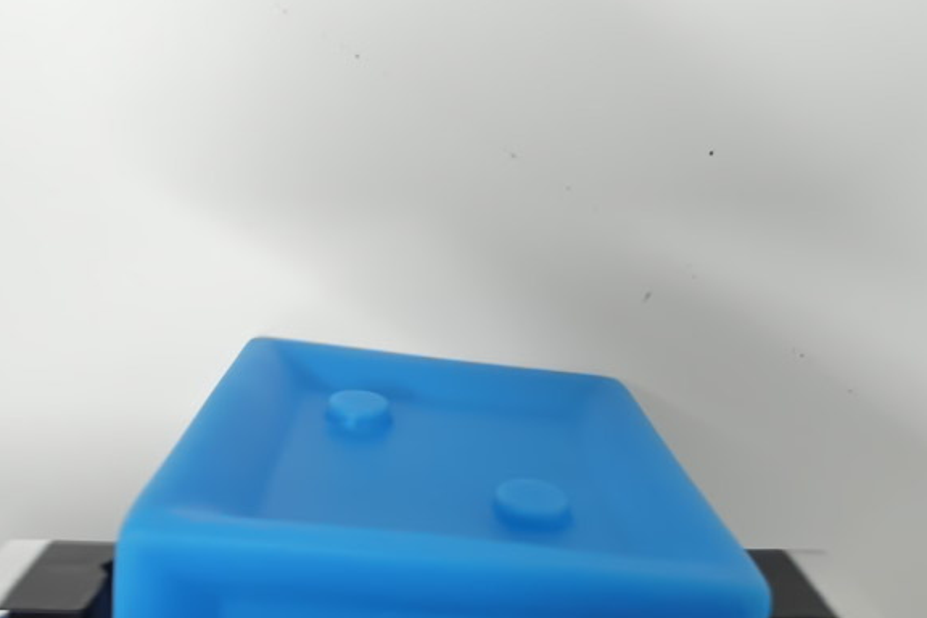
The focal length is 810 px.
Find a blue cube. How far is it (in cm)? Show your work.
Position in the image: (380, 544)
Opposite edges: (121, 538), (733, 538)
Apparent size = 733 - 121 = 612 px
Physical size ≈ 5.5 cm
Distance from the camera = focal length · physical size / apparent size = 810 · 5.5 / 612 = 7.3 cm
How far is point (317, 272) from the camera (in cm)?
11.0
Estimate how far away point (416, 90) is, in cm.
10.4
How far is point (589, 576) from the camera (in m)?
0.070
